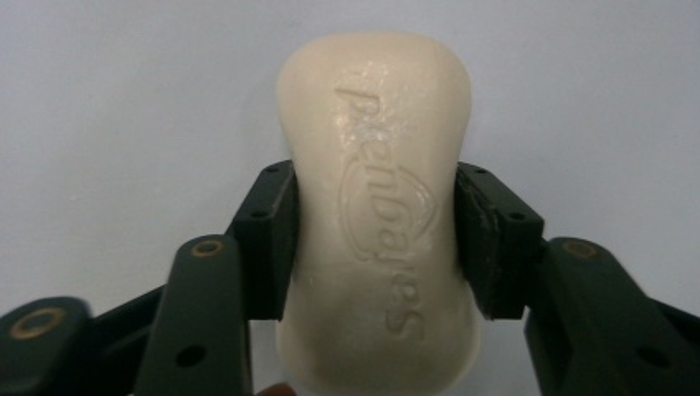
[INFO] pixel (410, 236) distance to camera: 8.2 cm
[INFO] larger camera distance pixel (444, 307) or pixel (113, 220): pixel (113, 220)
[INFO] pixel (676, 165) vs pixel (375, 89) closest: pixel (375, 89)
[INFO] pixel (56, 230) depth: 10.5 cm
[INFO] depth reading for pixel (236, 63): 11.0 cm
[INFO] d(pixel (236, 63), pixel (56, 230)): 7.3 cm
